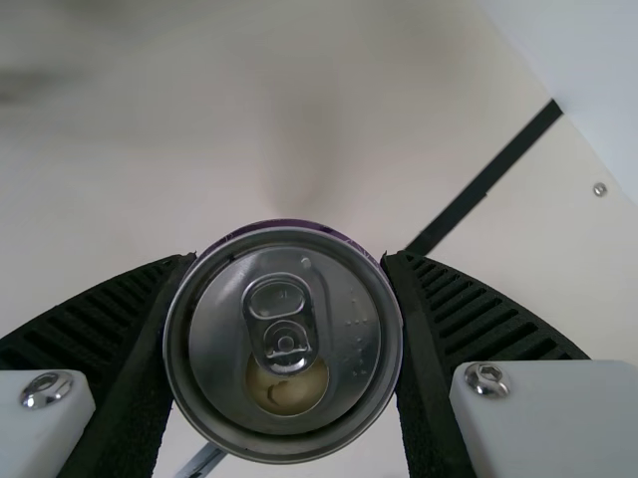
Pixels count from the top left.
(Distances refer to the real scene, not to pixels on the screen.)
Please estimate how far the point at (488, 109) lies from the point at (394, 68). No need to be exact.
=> 10 cm
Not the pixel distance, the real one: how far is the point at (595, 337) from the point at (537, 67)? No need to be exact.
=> 26 cm
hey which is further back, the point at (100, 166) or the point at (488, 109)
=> The point at (488, 109)
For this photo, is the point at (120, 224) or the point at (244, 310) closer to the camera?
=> The point at (244, 310)
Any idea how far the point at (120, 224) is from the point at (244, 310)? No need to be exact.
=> 25 cm
